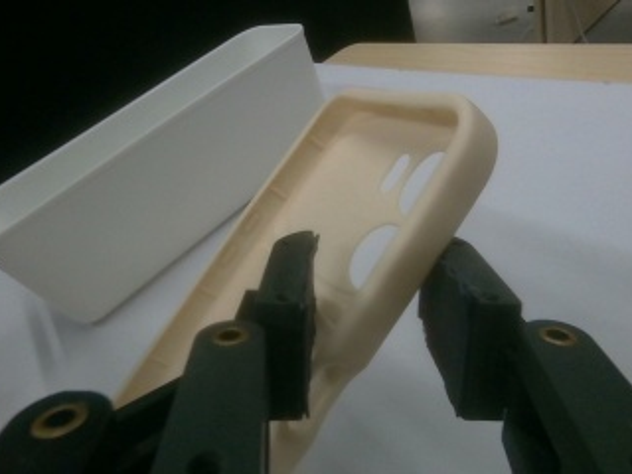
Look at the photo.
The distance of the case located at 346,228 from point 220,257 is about 6.1 cm.
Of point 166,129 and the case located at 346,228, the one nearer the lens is the case located at 346,228.
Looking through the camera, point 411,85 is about 41.1 cm away.
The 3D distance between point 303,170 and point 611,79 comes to 30.3 cm.
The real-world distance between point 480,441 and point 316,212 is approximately 11.4 cm.
